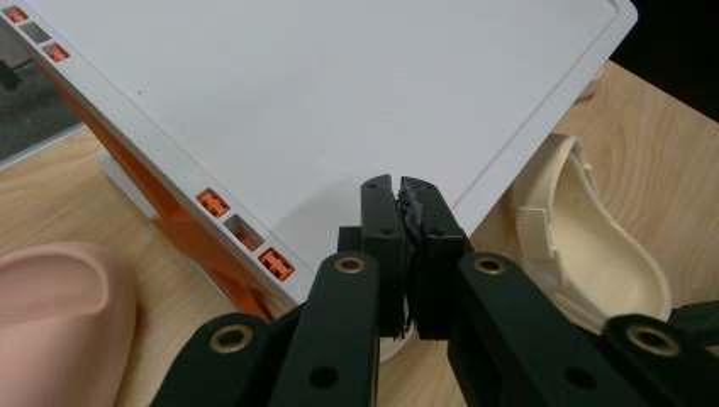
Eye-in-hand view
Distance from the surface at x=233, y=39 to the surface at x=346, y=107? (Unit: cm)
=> 5.4
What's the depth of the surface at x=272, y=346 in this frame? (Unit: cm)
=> 5.9
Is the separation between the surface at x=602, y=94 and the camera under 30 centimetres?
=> nope
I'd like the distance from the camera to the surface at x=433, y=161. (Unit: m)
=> 0.129
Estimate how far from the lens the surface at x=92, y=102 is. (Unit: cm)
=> 11.8
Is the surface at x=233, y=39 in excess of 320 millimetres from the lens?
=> nope
